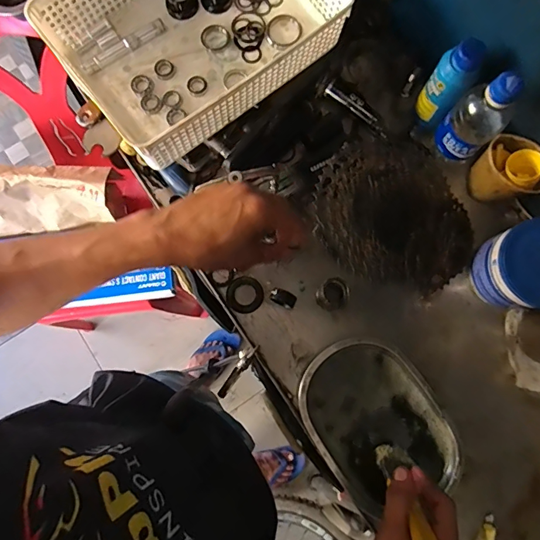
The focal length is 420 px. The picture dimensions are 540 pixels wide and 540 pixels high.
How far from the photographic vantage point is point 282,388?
0.544 metres

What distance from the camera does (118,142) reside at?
57.5cm

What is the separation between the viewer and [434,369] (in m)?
0.569

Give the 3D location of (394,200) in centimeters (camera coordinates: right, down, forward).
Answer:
(16.4, -9.2, 55.7)

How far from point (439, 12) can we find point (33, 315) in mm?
559

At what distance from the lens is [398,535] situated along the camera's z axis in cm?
39.4

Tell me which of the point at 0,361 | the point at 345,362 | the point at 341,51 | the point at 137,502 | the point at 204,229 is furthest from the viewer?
the point at 0,361

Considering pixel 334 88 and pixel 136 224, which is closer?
pixel 136 224

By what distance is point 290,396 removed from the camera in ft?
1.775

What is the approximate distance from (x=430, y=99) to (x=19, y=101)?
785 mm

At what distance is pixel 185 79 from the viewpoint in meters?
0.569

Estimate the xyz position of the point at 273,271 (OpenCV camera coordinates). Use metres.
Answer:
(0.005, 0.002, 0.576)

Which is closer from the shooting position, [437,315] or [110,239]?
[110,239]

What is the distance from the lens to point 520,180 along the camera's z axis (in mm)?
501

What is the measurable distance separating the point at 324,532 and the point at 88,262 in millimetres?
1074

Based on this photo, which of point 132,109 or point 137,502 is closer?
point 137,502

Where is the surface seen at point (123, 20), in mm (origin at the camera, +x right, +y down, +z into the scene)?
(-206, -350, 592)

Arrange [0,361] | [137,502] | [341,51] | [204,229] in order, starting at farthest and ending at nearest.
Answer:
[0,361]
[341,51]
[204,229]
[137,502]

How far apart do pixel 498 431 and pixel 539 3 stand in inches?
19.22

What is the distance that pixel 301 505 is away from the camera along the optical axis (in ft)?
3.878

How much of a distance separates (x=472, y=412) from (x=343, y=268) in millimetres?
253

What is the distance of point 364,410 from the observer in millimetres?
536

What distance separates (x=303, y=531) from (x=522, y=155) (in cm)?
108.9
